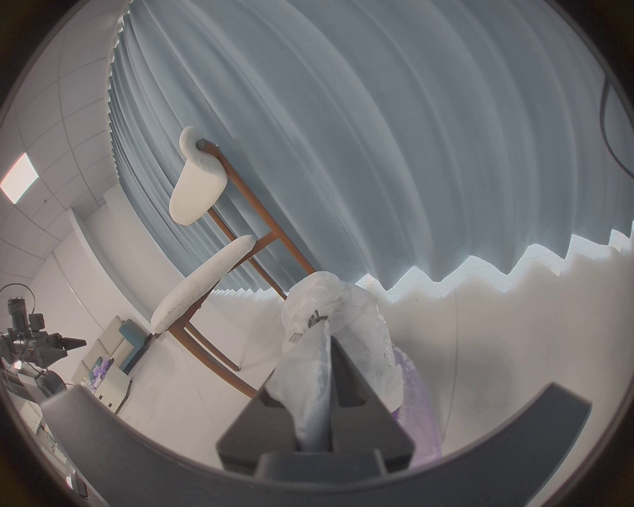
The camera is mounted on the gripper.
> Looking at this photo, what's the depth of the spot at pixel <269, 339>? A rough figure will do.
732 mm.
> farther from camera: the spot at pixel <281, 130> or the spot at pixel <276, 244>?
The spot at pixel <276, 244>.
> Checking: how far is the spot at pixel <435, 313> from my camera right now? A rough figure will do.
410 mm.
> Estimate the distance between the camera and the spot at pixel <413, 227>. A rough figure will do.
415 mm.
> Are the camera and the spot at pixel <401, 233> less than 710 mm apart?
Yes.
> distance from camera to the spot at pixel <194, 236>? A rough figure will do.
1153 mm.
